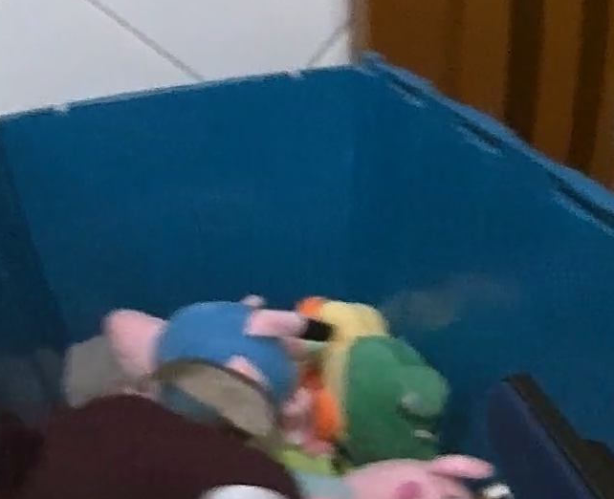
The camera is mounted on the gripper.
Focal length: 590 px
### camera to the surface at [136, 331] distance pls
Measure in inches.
19.3 inches

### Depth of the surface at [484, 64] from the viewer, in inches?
30.1 inches

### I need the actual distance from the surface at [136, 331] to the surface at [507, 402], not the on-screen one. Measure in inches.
17.0 inches

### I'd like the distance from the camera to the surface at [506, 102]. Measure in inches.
32.3 inches

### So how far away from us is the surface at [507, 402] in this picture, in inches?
4.0 inches

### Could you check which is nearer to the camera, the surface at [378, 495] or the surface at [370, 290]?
the surface at [378, 495]

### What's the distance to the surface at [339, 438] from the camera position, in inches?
18.6 inches

